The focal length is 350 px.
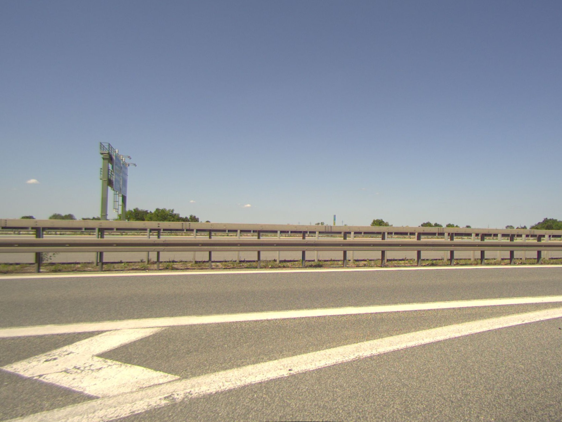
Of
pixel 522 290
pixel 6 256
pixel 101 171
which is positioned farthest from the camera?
pixel 101 171

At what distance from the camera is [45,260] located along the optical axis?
10.8 metres

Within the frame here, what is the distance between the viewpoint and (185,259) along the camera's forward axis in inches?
444

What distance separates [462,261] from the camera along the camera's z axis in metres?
11.9

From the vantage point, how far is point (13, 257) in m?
11.4

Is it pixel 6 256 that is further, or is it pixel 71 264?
pixel 6 256

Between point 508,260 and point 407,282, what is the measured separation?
7.36 metres

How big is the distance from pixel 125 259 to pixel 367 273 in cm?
792

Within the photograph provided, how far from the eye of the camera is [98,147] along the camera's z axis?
4230cm

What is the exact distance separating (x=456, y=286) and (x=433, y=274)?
1.51m

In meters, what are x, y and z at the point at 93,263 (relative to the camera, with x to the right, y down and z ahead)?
(-5.28, 1.42, 10.19)

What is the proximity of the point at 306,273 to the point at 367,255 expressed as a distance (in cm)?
690

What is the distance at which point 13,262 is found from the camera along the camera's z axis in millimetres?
9983

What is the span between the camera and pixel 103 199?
42.3 metres

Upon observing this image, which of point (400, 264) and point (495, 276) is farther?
point (400, 264)

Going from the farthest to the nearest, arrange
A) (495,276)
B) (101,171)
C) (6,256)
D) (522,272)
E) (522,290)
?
(101,171)
(6,256)
(522,272)
(495,276)
(522,290)

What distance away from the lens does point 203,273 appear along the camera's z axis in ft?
26.2

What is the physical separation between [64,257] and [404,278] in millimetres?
10701

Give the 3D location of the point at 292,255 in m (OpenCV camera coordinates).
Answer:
(0.49, 1.70, 13.61)

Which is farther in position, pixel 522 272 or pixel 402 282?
pixel 522 272

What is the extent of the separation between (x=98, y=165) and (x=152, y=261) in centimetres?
3766

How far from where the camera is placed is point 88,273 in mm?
7673

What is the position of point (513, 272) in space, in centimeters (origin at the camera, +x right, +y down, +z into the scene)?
(620, 158, 882)
